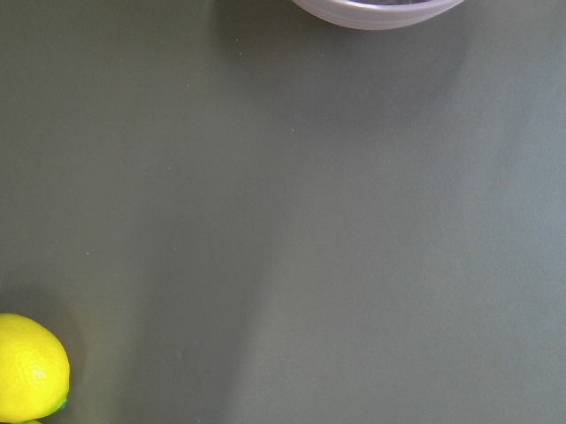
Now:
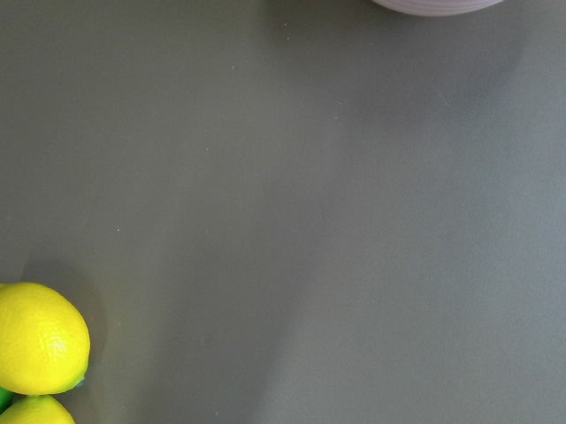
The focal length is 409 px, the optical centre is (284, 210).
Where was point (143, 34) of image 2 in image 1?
[96, 57]
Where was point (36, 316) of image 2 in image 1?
[13, 347]
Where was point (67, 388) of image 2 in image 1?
[51, 411]
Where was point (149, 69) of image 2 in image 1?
[105, 91]
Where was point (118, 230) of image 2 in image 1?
[87, 253]
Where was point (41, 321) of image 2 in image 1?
[18, 351]
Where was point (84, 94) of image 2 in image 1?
[41, 121]
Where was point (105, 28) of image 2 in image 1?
[57, 53]
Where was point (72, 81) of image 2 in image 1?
[27, 108]
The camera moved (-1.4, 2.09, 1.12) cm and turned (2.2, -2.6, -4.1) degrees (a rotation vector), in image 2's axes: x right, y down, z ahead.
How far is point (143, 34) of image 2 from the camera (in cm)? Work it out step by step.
Same point in image 1: (96, 57)
Lens distortion: small
Corrected for the turn = (96, 57) rotated by (-2.2, 2.6, 4.1) degrees = (131, 65)
Disparity in y = 65 - 34 = 31 px
Pixels from centre = 65 - 210 = -145 px
Depth = (focal length * move down - pixels from centre * move ahead) / disparity = (409 * 2.09 - (-145) * 1.12) / 31 = (854.81 - (-162.4)) / 31 = 1017.21 / 31 = 32.8 cm
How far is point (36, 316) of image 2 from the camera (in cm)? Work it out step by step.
Same point in image 1: (13, 347)
Lens distortion: small
Corrected for the turn = (13, 347) rotated by (-2.2, 2.6, 4.1) degrees = (26, 342)
Disparity in y = 342 - 316 = 26 px
Pixels from centre = 342 - 210 = 132 px
Depth = (focal length * move down - pixels from centre * move ahead) / disparity = (409 * 2.09 - 132 * 1.12) / 26 = (854.81 - 147.84) / 26 = 706.97 / 26 = 27.2 cm
